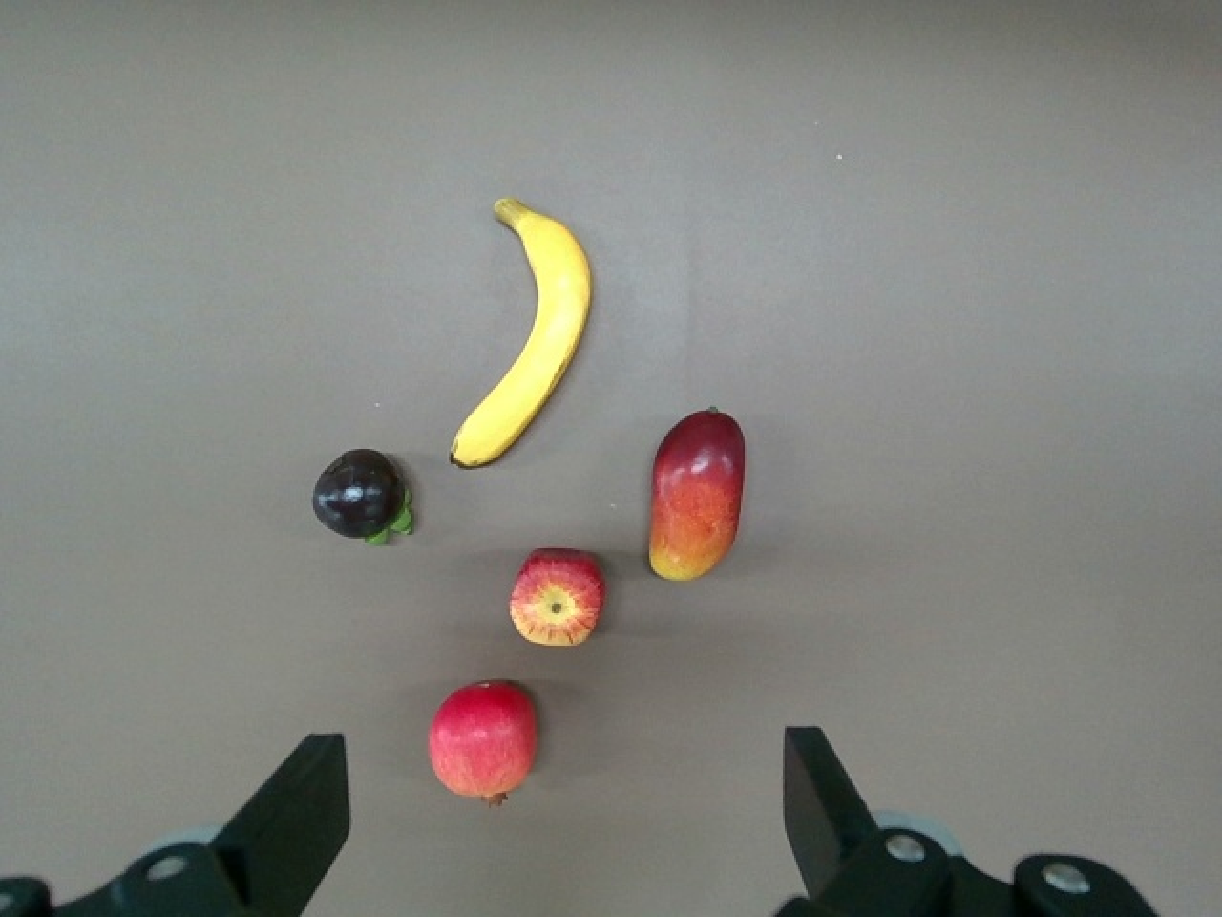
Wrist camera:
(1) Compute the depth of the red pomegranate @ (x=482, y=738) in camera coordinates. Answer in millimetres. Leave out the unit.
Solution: 506
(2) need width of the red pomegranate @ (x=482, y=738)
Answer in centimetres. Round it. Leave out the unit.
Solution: 8
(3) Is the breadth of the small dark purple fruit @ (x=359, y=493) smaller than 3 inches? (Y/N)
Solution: Y.
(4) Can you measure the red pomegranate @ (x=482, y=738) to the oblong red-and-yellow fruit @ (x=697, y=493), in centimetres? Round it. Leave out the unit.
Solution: 22
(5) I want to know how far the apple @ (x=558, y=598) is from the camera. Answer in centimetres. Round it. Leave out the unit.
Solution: 49
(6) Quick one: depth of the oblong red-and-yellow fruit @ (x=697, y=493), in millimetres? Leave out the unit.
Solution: 493
